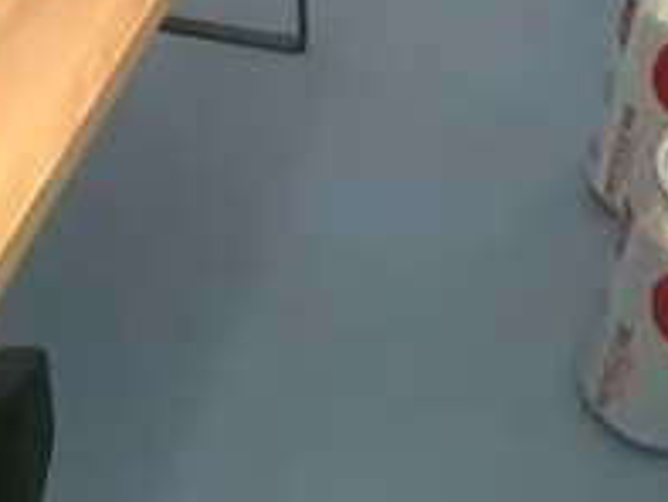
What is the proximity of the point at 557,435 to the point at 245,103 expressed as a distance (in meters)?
0.23

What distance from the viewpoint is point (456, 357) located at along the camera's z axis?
0.45 meters

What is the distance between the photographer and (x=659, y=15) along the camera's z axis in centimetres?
41.3

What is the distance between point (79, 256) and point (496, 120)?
0.21 meters

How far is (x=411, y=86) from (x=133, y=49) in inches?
9.26

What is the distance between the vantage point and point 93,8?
354 mm

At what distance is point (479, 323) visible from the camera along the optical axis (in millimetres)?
459

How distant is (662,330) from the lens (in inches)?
14.47

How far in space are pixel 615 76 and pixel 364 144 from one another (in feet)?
0.42

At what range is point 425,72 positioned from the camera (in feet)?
1.84

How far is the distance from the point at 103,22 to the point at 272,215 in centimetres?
16.9

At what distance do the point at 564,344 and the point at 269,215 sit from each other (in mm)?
142

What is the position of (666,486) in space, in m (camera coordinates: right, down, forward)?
(0.122, 0.086, 0.413)

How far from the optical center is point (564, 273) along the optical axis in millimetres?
477

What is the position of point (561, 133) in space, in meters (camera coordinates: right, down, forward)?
(0.109, -0.057, 0.533)

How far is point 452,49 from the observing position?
57.4 centimetres

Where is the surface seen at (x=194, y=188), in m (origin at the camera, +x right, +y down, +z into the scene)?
(-0.066, -0.030, 0.512)

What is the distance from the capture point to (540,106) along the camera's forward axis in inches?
21.50
